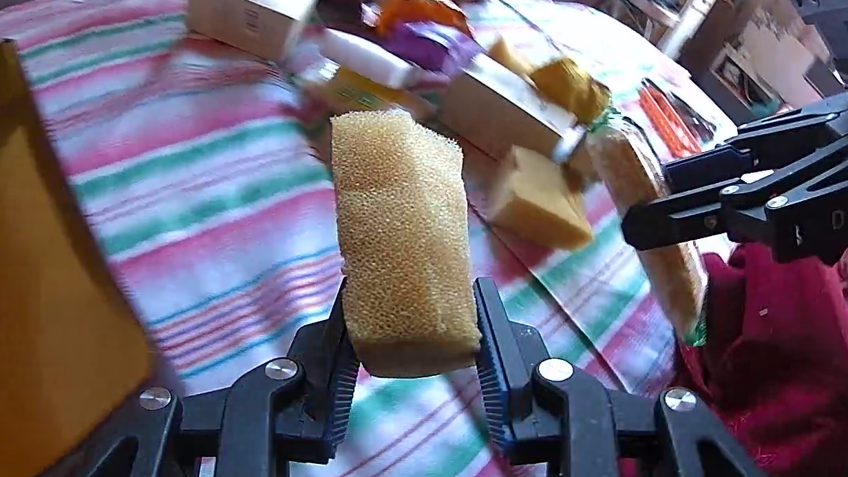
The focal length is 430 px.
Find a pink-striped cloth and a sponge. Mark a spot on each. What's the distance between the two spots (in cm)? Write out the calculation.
Pink-striped cloth: at (198, 175), depth ≈ 22.8 cm
Sponge: at (409, 303), depth ≈ 8.6 cm
Gap in the image plane ≈ 13.0 cm
Depth gap = 22.8 - 8.6 = 14.2 cm
Straight-line distance = √(gap in the image plane² + depth gap²) = √(13.0² + 14.2²) = 19.3 cm
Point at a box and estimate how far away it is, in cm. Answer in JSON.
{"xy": [248, 7], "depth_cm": 29.5}
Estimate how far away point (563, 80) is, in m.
0.337
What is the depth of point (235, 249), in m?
0.207
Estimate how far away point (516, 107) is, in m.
0.308
